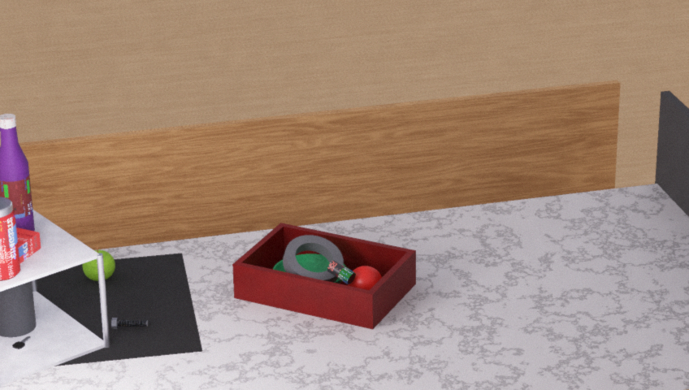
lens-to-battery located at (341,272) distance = 3.46 m.
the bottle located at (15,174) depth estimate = 3.30 m.
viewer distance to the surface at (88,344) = 3.36 m.
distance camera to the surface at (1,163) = 3.29 m.
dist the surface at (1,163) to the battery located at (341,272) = 0.67 m.
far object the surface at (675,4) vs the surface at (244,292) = The surface at (675,4).
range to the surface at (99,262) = 3.28 m.
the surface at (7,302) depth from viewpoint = 3.36 m.
